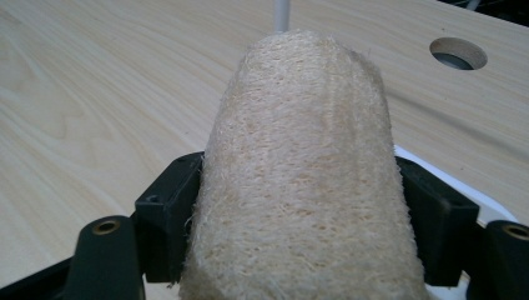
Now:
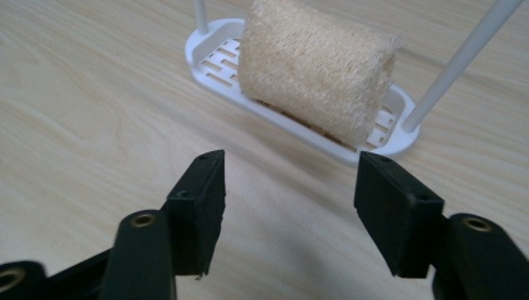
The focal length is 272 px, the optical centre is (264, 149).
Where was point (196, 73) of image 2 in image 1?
hidden
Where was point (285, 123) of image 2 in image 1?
hidden
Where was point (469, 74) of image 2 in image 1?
out of view
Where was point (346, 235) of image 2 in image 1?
out of view
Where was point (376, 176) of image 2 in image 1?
on the gripper
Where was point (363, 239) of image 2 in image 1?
out of view
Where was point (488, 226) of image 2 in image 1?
on the gripper
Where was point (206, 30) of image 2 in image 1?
hidden
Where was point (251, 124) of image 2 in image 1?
hidden
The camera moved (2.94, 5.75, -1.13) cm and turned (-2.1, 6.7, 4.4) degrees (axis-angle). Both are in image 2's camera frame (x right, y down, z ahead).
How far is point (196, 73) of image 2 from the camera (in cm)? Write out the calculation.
Match in image 1: hidden, so can't triangulate
Estimated depth ≈ 19.0 cm
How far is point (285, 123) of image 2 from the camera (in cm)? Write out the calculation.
Match in image 1: hidden, so can't triangulate
Estimated depth ≈ 17.1 cm
